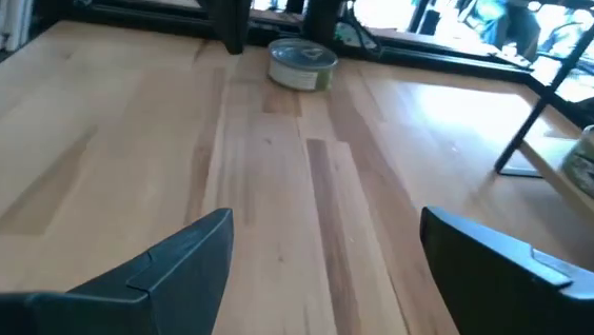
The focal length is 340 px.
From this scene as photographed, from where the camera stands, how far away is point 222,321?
0.632ft

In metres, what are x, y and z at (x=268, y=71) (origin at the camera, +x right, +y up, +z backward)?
(-0.038, 0.126, -0.445)

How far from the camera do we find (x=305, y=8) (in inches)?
19.69

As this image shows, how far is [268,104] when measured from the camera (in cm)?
38.2

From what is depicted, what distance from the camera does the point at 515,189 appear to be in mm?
340

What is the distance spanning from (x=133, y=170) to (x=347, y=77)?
31.2 cm

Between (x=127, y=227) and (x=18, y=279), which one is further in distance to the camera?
(x=127, y=227)

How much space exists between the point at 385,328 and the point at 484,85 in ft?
1.559

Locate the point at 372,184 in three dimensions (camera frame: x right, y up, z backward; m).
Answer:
(0.068, -0.015, -0.307)

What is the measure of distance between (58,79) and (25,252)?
0.713 ft

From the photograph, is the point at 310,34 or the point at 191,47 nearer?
the point at 191,47

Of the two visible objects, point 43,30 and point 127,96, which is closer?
point 127,96

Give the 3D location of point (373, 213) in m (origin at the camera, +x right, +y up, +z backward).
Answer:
(0.062, -0.037, -0.279)

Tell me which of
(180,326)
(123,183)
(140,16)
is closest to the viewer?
(180,326)

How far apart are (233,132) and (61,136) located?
0.469ft

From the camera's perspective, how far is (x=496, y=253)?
0.072 metres

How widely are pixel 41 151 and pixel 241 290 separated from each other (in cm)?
19.8

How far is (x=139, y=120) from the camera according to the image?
0.319 m

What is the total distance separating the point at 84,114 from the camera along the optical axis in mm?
311

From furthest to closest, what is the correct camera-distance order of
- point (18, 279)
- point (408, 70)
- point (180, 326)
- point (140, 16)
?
point (408, 70) > point (140, 16) > point (18, 279) > point (180, 326)

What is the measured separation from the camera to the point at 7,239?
207 mm

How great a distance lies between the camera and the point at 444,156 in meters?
0.363

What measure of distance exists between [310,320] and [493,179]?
0.253 meters
